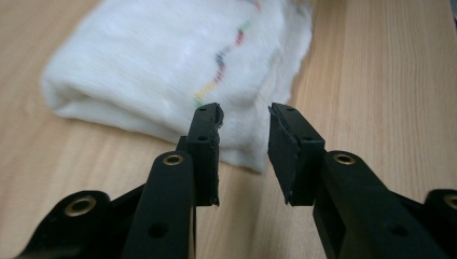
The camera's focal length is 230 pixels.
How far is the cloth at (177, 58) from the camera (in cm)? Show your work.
Physical span ≈ 13.5 cm
Opposite edges: (74, 30), (289, 90)
Span in the image = √((289 - 74)² + (90 - 30)²) = 223 px
Distance from the camera = focal length · physical span / span in the image = 230 · 13.5 / 223 = 13.9 cm
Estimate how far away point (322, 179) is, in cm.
7.4
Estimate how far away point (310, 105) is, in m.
0.151
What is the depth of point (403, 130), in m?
0.142
